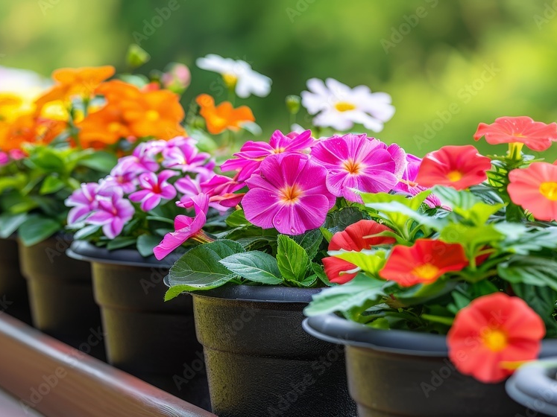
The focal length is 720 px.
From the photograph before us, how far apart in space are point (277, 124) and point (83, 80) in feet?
6.04

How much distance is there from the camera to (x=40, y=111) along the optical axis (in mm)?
1079

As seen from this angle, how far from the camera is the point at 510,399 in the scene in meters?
0.40

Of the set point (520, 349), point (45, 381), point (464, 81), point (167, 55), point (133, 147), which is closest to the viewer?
point (520, 349)

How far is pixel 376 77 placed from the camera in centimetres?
255

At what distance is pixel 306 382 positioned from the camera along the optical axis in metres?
0.56

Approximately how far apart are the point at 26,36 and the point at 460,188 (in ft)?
12.8

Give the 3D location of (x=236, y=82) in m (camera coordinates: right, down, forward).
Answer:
(-0.06, -0.18, 1.02)

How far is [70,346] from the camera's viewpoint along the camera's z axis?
95 cm

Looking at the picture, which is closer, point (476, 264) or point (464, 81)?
point (476, 264)

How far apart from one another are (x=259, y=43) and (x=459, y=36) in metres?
0.76

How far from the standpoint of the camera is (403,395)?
42 centimetres

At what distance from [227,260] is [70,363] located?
0.39 meters

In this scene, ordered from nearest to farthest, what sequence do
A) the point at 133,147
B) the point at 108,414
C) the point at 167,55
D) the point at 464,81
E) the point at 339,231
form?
1. the point at 339,231
2. the point at 108,414
3. the point at 133,147
4. the point at 464,81
5. the point at 167,55

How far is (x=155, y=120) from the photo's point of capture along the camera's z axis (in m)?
0.98

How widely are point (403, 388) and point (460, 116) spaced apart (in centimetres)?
192

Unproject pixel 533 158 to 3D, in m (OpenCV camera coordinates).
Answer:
(0.18, -0.04, 0.52)

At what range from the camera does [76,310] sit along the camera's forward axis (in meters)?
1.00

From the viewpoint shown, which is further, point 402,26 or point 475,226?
point 402,26

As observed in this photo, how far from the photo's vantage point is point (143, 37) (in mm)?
3069

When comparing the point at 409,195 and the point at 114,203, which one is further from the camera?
the point at 114,203

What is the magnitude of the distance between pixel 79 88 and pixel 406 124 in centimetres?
149

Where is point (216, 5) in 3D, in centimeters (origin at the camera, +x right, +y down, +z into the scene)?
(-25, -83, 296)
